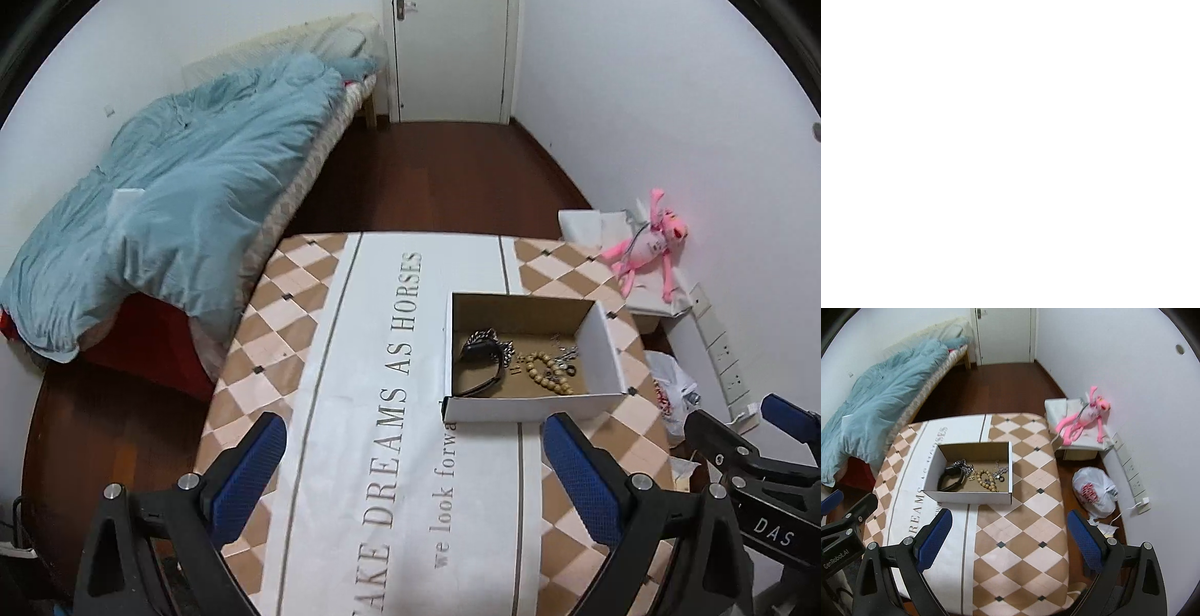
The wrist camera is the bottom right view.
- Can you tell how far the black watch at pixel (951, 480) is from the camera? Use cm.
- That's 34.4 cm.
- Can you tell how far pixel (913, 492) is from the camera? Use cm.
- That's 32.7 cm.
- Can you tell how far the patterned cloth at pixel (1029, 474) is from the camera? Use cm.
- That's 34.9 cm.
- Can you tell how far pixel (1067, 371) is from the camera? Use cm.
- That's 103.0 cm.
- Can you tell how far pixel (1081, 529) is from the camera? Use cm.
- That's 8.7 cm.
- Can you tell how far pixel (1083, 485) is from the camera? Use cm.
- That's 66.5 cm.
